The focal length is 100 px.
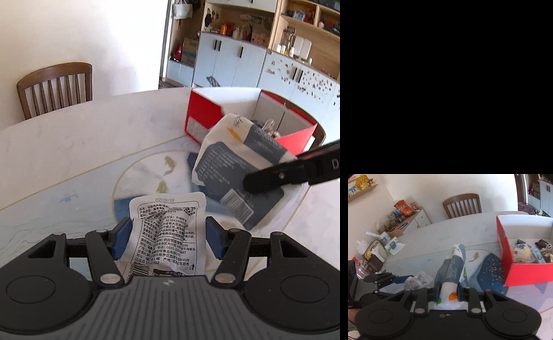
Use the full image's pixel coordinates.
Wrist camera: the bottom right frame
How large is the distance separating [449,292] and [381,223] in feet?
3.551

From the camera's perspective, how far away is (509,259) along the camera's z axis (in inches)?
6.75

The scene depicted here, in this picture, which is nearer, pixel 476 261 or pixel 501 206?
pixel 476 261

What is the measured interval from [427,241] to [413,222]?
57.0cm

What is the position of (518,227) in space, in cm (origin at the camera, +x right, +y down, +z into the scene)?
(26.4, -12.6, 26.9)

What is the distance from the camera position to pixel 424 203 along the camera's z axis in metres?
1.076

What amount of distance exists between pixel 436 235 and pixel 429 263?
0.204 metres

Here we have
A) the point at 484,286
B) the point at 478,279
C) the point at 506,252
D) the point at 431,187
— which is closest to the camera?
the point at 506,252

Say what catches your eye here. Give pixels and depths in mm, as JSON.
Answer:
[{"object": "blue-and-white packet", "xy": [450, 268], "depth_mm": 128}, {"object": "red box", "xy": [507, 259], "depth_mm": 198}]

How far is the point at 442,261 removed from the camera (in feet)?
1.238

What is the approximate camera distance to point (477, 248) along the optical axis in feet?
1.160

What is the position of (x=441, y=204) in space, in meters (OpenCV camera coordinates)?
(-0.097, -0.736, 1.076)

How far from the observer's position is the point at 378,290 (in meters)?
0.145

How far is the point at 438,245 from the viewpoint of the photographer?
45.0 centimetres

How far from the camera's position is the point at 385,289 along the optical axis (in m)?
0.392

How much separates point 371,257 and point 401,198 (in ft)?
3.251

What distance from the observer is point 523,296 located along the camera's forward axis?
18.7 centimetres

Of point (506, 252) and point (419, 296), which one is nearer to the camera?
point (419, 296)
